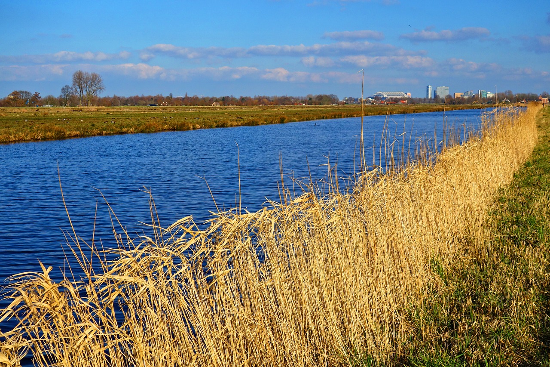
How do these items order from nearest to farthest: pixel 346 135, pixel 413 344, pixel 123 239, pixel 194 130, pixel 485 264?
pixel 413 344
pixel 485 264
pixel 123 239
pixel 346 135
pixel 194 130

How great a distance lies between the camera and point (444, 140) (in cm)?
885

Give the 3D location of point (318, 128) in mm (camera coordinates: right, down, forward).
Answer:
(4144, -5237, 44719)

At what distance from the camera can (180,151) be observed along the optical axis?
26703 mm

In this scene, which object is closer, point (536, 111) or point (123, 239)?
point (123, 239)

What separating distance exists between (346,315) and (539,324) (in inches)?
68.2

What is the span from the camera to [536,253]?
5.80 m

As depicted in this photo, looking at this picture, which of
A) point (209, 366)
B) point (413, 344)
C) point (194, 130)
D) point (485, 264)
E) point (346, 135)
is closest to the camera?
point (209, 366)

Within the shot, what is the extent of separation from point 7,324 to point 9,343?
4.13 metres

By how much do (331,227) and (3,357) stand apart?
3288mm

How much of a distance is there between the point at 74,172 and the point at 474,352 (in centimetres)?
1861

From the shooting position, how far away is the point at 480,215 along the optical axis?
7.45 m

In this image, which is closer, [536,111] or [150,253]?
[150,253]

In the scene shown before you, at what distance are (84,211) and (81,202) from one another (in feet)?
4.51

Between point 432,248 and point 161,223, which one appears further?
point 161,223

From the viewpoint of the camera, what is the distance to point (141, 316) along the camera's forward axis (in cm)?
324

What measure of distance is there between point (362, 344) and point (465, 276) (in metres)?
2.16

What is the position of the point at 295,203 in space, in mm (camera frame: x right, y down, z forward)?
(215, 208, 4805)

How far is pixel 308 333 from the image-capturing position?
13.2 ft

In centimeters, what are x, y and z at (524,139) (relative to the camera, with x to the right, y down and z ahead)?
(842, -148, 1575)

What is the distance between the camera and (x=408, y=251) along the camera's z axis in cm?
534

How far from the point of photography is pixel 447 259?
605cm

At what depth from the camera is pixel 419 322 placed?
4559mm
